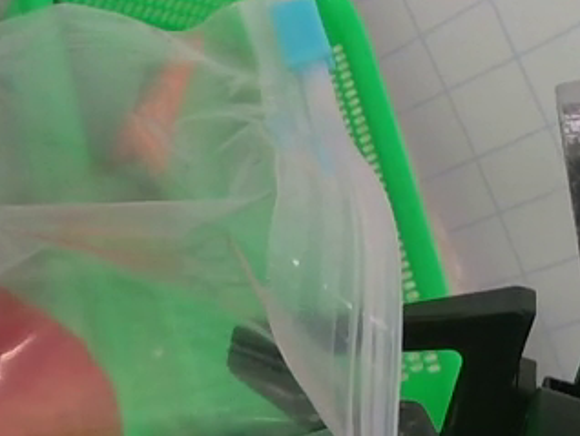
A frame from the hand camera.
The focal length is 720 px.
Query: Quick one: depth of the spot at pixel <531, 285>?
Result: The camera sees the spot at pixel <531, 285> at a depth of 29.3 inches.
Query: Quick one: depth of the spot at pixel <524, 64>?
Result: The camera sees the spot at pixel <524, 64> at a depth of 27.4 inches.
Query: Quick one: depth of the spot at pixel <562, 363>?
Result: The camera sees the spot at pixel <562, 363> at a depth of 29.2 inches.
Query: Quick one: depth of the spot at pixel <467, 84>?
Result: The camera sees the spot at pixel <467, 84> at a depth of 29.1 inches.
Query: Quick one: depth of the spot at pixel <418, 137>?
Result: The camera sees the spot at pixel <418, 137> at a depth of 31.0 inches.
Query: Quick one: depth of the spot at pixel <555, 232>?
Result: The camera sees the spot at pixel <555, 232> at a depth of 28.1 inches.
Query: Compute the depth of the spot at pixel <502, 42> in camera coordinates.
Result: The camera sees the spot at pixel <502, 42> at a depth of 27.8 inches.
